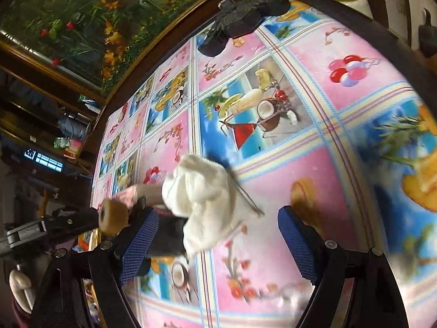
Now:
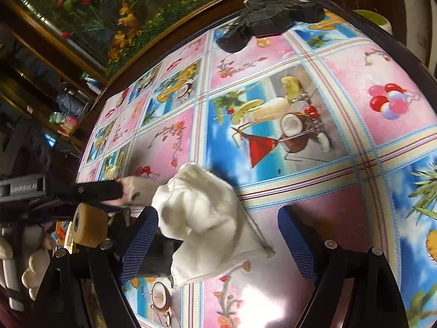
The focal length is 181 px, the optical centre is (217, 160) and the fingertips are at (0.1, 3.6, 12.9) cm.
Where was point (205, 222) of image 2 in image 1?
[204, 195]
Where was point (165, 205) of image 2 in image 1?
[171, 190]
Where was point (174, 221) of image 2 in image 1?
[180, 201]
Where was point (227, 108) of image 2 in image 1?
[214, 106]
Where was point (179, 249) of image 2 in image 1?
[188, 223]
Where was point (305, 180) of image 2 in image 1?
[280, 151]
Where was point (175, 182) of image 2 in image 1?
[178, 169]
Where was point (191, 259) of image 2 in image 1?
[198, 229]
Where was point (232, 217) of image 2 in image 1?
[226, 190]
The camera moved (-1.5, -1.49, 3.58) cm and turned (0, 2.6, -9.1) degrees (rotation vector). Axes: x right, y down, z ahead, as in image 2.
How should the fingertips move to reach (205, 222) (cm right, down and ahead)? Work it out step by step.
Same point in image 1: (204, 195)
Lens distortion: small
Without the rotation = (204, 195) rotated by (0, -2.6, 9.1) degrees = (190, 192)
Shift in y = 192 - 222 = -30 px
Pixels from centre = 192 - 160 = 32 px
Depth = (focal length × move down - pixels from centre × move ahead) / shift = (181 × (-1.49) - 32 × 3.58) / (-30) = (-269.69 - 114.56) / (-30) = -384.25 / (-30) = 12.8 cm
Right of the camera ≈ -0.9 cm
Down from the camera ≈ 4.6 cm
From the fingertips = (right, down, depth) - fingertips = (-0.9, 4.6, 12.8) - (0.1, 3.6, 12.9) = (-1.0, 1.0, -0.1) cm
Would closing now pinch that exact spot? yes
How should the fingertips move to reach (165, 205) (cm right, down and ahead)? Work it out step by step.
Same point in image 1: (171, 190)
Lens distortion: too large to triangulate
Depth by eye ≈ 12.0 cm
Right of the camera ≈ -3.7 cm
Down from the camera ≈ 3.2 cm
From the fingertips = (right, down, depth) - fingertips = (-3.7, 3.2, 12.0) - (0.1, 3.6, 12.9) = (-3.8, -0.4, -0.9) cm
Would closing now pinch that exact spot? maybe
